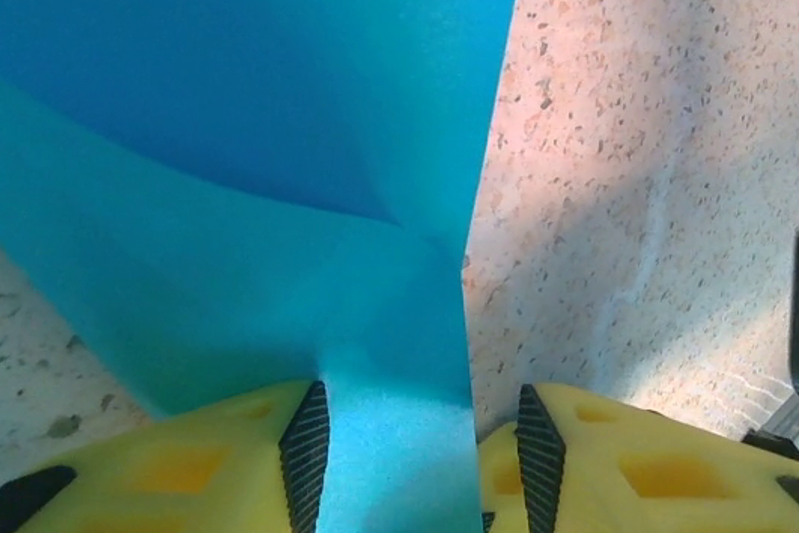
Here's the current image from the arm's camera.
(1) Work out how far the gripper fingertips are from the folded paper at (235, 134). [m] Round it. Tell me briefly.
Solution: About 0.05 m.
